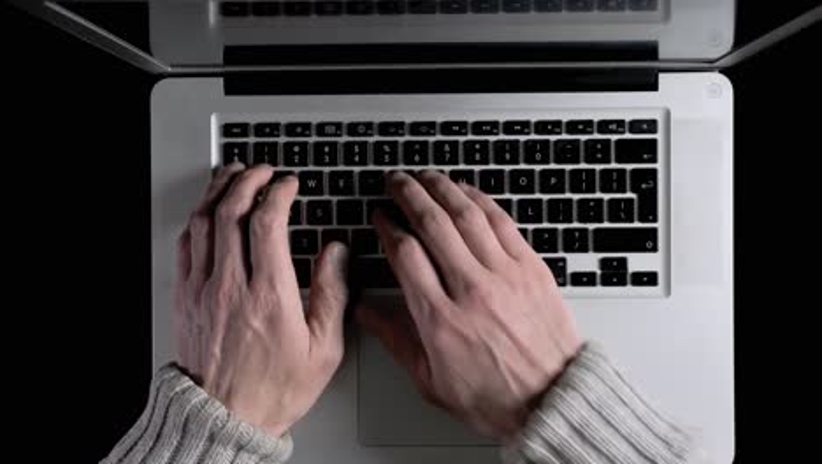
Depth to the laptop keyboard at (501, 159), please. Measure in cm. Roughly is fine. 77
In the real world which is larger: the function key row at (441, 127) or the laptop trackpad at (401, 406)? function key row
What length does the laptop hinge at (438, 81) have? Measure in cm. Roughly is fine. 28
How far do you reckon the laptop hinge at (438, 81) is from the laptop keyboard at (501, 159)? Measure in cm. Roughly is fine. 7
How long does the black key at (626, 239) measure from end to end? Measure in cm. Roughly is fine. 4
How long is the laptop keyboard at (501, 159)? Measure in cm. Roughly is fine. 28
